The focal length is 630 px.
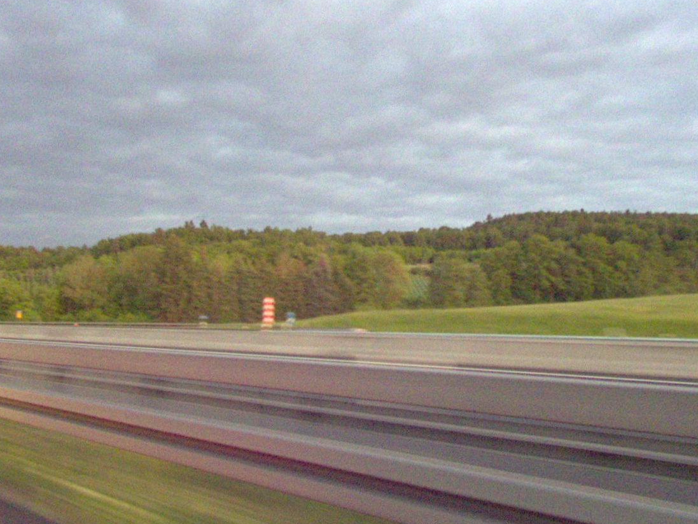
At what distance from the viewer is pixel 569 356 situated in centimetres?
1823

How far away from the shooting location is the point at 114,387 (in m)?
10.1

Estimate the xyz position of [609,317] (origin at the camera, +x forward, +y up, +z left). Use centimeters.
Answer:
(6144, -527, -2525)

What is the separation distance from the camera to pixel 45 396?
44.6 feet

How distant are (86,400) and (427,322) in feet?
198

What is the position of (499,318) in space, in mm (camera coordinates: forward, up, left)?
(67648, -5966, -16069)

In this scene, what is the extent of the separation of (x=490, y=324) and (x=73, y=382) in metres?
59.2

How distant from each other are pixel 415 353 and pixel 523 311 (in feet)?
188

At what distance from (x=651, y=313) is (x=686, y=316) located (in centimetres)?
705

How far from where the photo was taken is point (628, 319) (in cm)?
6009

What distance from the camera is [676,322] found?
188 feet

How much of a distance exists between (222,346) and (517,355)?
14.4 metres

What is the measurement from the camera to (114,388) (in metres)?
10.1

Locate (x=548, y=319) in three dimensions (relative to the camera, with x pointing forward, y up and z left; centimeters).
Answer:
(6433, -569, -2027)

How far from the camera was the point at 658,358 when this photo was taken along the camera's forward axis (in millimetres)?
16702

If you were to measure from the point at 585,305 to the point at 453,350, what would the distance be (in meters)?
64.7

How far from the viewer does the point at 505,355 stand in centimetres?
1951

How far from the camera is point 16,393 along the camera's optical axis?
13918 millimetres
